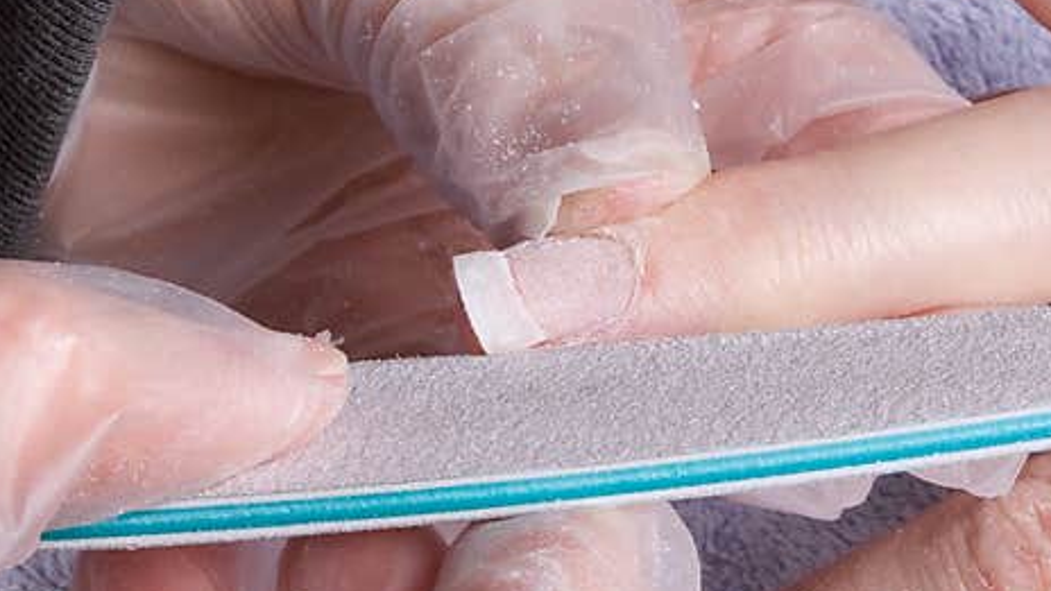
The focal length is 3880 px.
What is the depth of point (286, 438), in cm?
37.2
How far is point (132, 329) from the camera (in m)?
0.363
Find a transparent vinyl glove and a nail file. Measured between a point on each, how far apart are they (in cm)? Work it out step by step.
Transparent vinyl glove: pixel (431, 57), depth ≈ 40.5 cm
Nail file: pixel (818, 401), depth ≈ 38.0 cm
Gap across the image ≈ 5.3 cm
Depth gap = 40.5 − 38.0 = 2.5 cm
Distance = √(gap across the image² + depth gap²) = √(5.3² + 2.5²) = 5.9 cm
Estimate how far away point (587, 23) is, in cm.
40.6
